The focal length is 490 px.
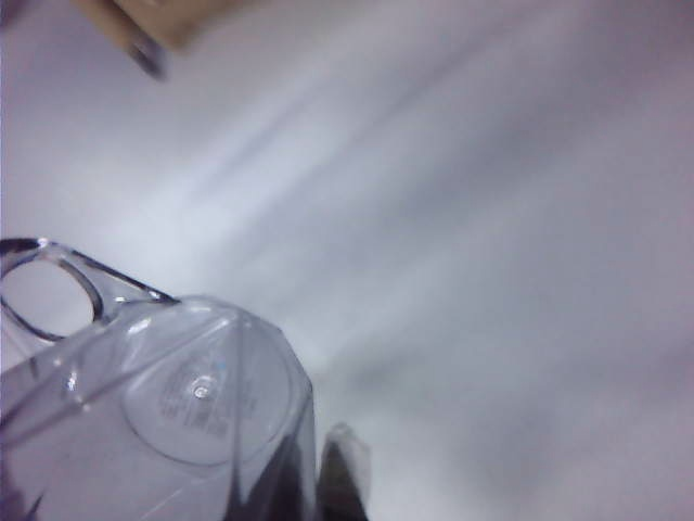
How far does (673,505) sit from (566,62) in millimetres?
156

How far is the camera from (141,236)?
22.2cm

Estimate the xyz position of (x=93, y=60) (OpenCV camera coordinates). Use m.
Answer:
(-0.125, -0.096, 0.239)

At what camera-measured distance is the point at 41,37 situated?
249 mm

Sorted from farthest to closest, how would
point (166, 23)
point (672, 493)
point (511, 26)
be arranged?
1. point (166, 23)
2. point (511, 26)
3. point (672, 493)

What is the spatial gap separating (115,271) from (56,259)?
0.03m

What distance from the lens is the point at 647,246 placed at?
0.17 meters

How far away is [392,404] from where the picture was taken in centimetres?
18.6

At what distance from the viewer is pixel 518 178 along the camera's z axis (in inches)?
7.16

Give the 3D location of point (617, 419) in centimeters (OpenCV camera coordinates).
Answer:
(8.8, 5.4, 16.6)

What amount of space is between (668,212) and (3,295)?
11.29 inches

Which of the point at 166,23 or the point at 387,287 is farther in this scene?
the point at 166,23

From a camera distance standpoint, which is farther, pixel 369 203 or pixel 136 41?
pixel 136 41

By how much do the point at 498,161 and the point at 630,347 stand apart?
0.259 ft

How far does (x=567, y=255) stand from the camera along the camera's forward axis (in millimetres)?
175

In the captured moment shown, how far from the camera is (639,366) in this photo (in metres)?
0.17

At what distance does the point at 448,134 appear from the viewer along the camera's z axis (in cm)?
19.0
